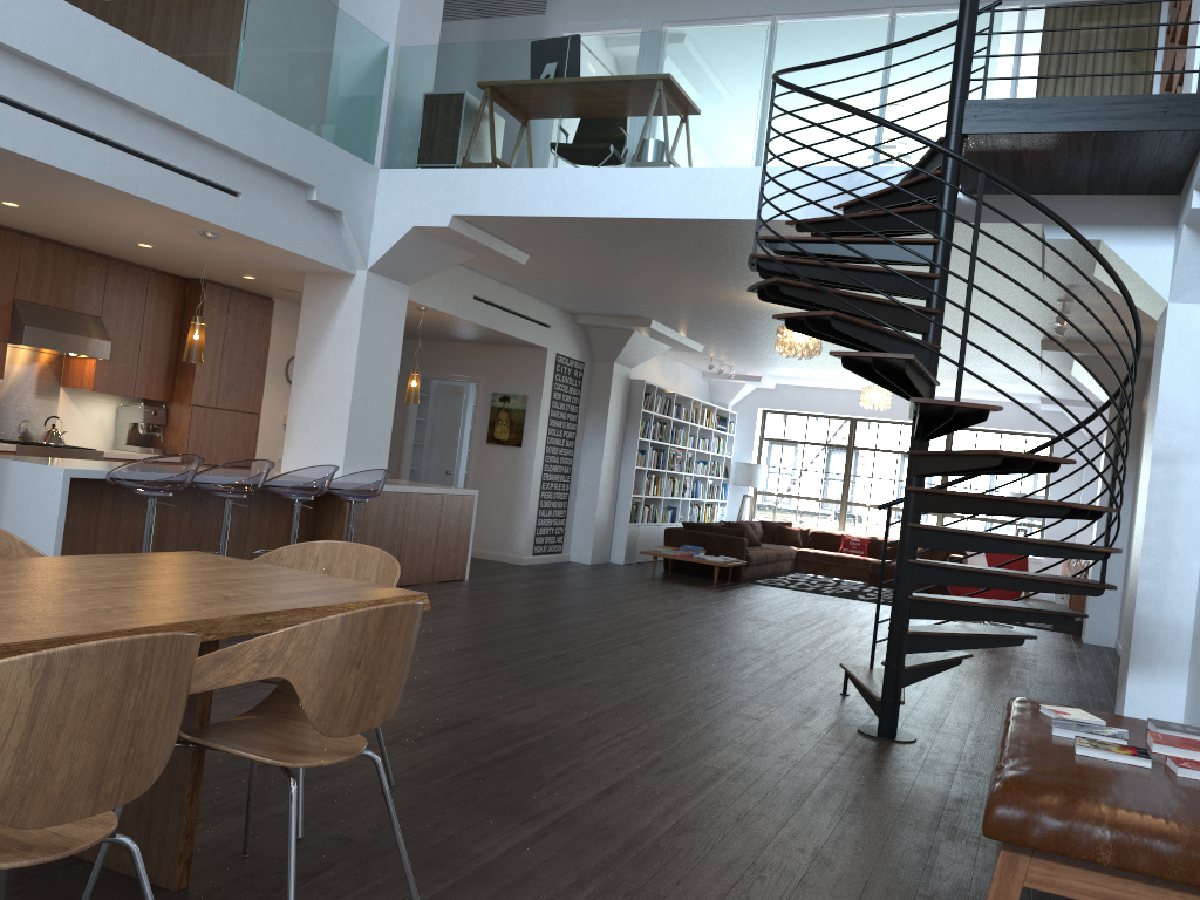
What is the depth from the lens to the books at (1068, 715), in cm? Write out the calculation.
Opposite edges: (1040, 710), (1104, 720)
Real size across the view ≈ 25.2 cm
Size in pixels = √((1104 − 1040)² + (720 − 710)²) = 65 px
Focal length ≈ 1040 px
Depth = focal length × real size / size in pixels = 1040 × 25.2 / 65 = 403.2 cm
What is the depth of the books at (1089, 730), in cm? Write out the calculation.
Opposite edges: (1051, 726), (1128, 736)
Real size across the view ≈ 27.7 cm
Size in pixels = √((1128 − 1051)² + (736 − 726)²) = 78 px
Depth = focal length × real size / size in pixels = 1040 × 27.7 / 78 = 369.3 cm
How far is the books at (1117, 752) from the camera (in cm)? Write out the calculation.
Opposite edges: (1074, 744), (1151, 759)
Real size across the view ≈ 26.0 cm
Size in pixels = √((1151 − 1074)² + (759 − 744)²) = 78 px
Depth = focal length × real size / size in pixels = 1040 × 26.0 / 78 = 346.7 cm
